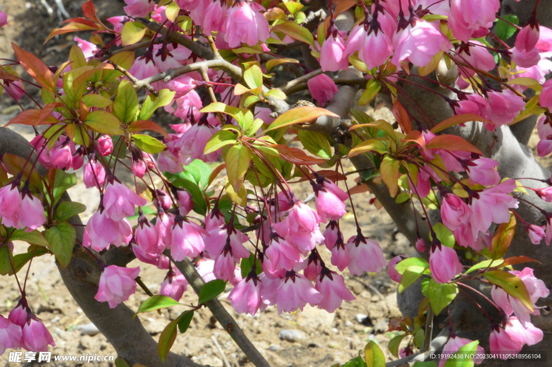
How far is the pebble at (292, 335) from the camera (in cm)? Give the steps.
Edges: (279, 335), (306, 335)
True size ≈ 3.6 cm
Apparent size = 306 - 279 = 27 px
Focal length ≈ 1770 px
Depth = focal length · true size / apparent size = 1770 · 3.6 / 27 = 236.0 cm
